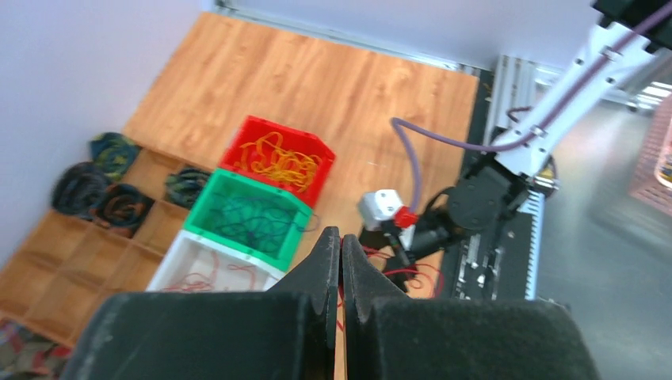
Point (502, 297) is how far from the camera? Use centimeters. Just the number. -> 59.0
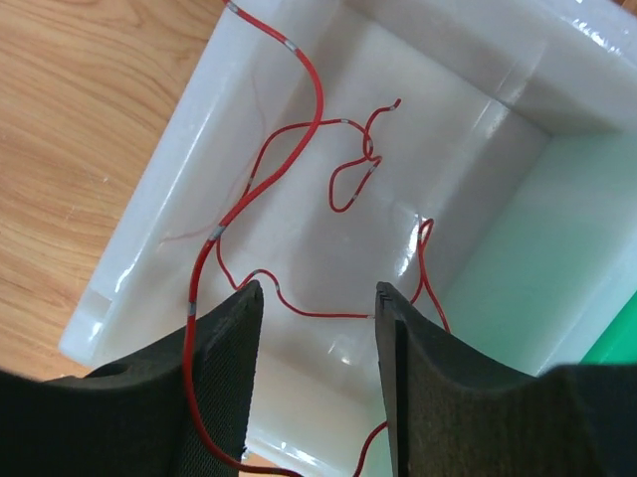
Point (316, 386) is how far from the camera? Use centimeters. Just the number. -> 19.6
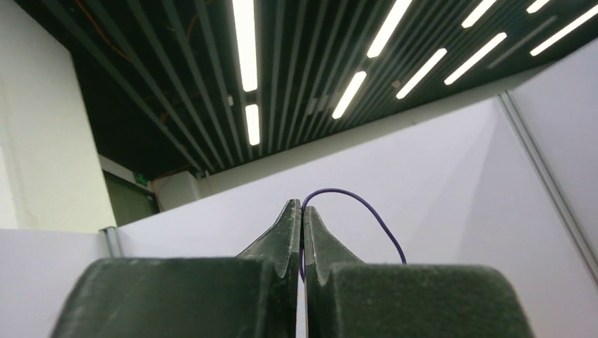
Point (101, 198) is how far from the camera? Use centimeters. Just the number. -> 139.4
